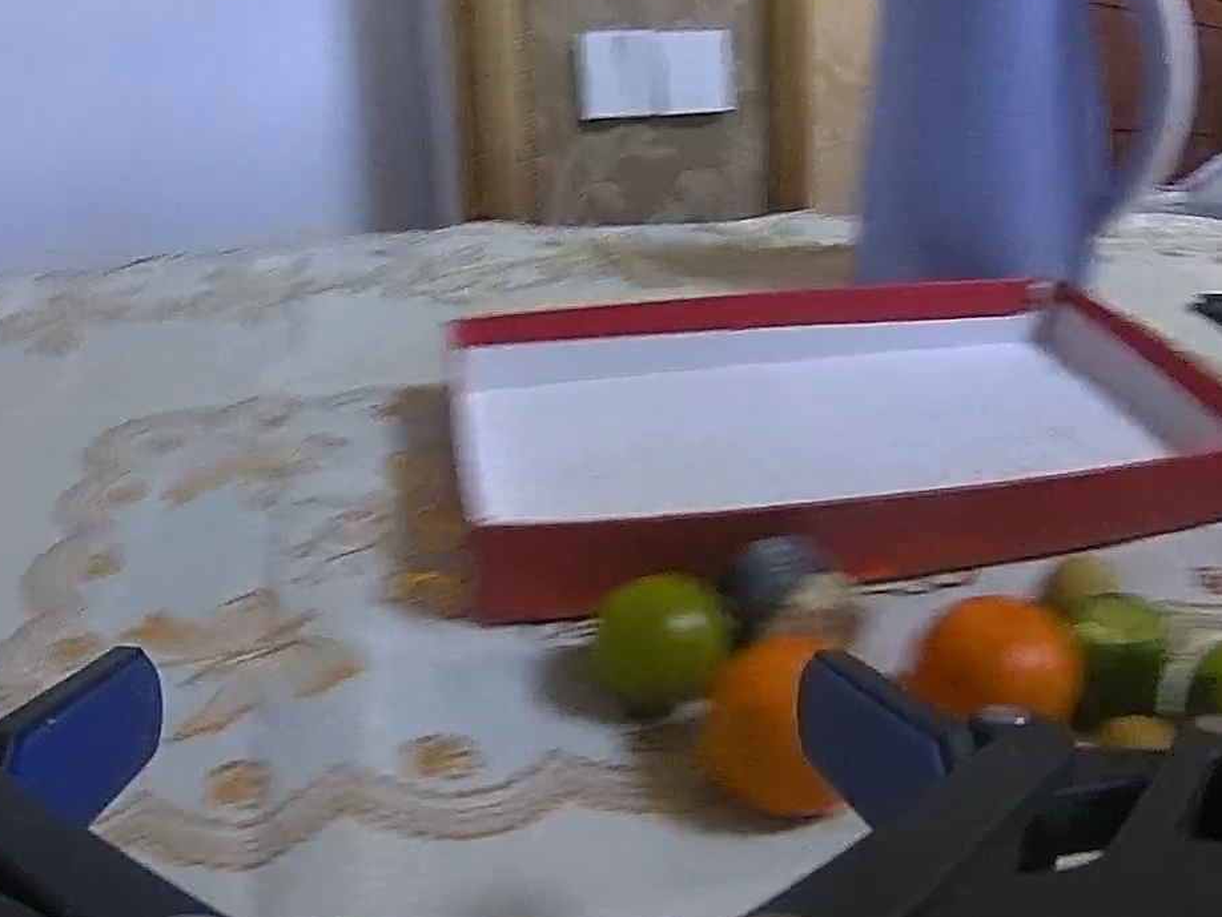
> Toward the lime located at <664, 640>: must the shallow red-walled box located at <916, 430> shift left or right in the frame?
left
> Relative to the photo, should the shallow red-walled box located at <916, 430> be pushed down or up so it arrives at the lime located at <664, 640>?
down
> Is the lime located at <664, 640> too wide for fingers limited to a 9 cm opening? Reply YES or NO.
NO.
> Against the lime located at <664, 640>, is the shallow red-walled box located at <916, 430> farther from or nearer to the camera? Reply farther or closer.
farther
